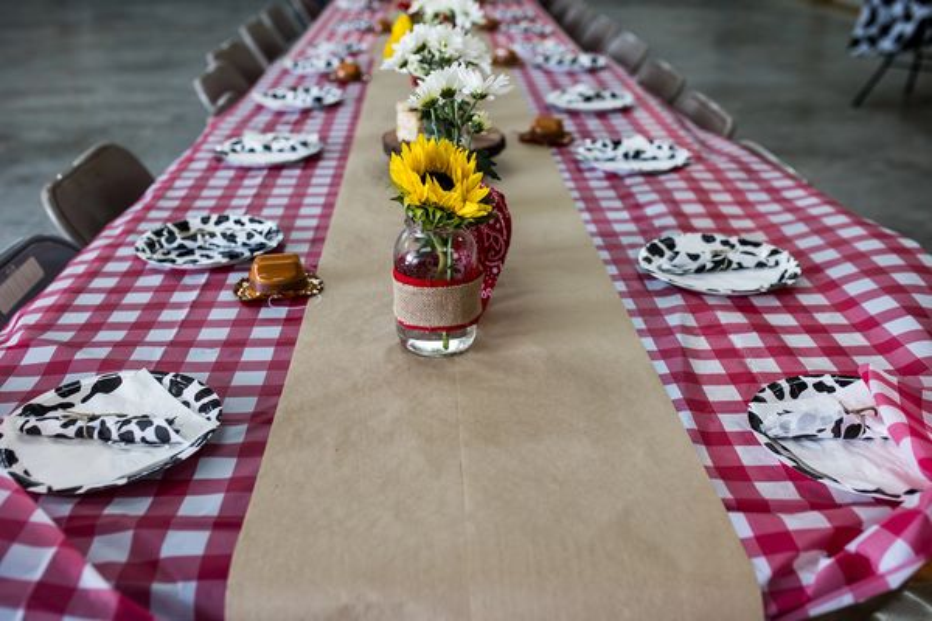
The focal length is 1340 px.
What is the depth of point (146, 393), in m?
1.485
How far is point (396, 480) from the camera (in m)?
1.373
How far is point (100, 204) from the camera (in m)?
2.305
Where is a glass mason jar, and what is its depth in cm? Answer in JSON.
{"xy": [437, 289], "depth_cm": 152.4}
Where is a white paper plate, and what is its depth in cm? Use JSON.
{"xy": [836, 454], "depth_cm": 142.3}
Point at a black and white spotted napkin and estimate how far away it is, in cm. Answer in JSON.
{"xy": [103, 427], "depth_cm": 141.4}
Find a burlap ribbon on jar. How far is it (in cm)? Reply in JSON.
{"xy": [437, 303], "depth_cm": 153.8}
